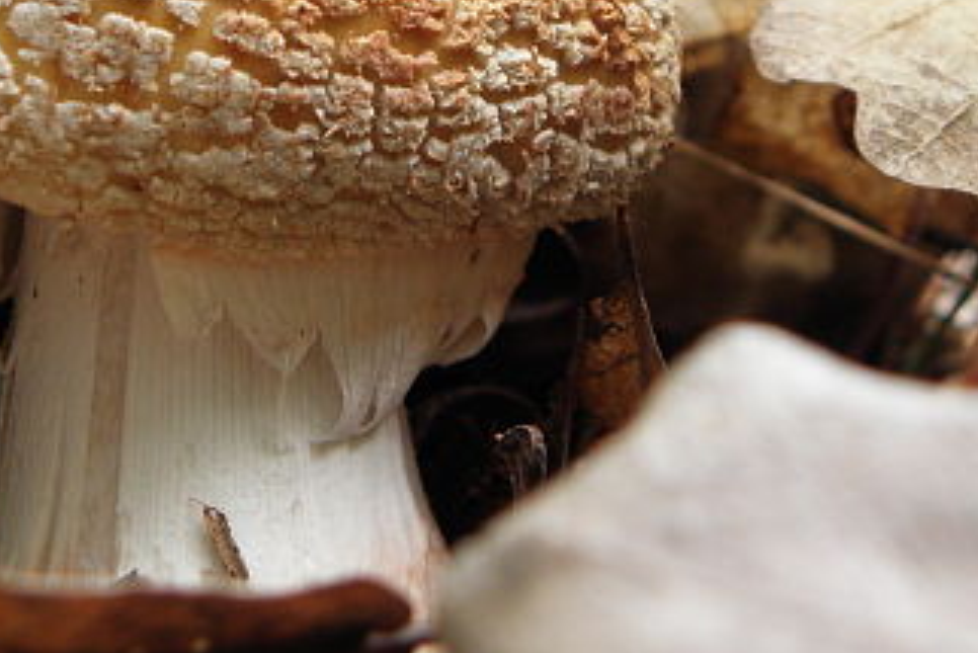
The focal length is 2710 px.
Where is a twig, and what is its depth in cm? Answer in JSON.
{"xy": [815, 208], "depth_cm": 22.3}
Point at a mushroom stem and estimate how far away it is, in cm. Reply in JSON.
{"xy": [232, 417], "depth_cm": 19.4}
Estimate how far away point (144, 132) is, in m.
0.17
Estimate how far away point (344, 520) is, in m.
0.19
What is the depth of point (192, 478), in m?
0.19
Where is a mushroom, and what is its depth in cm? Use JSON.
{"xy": [244, 53], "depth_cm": 17.5}
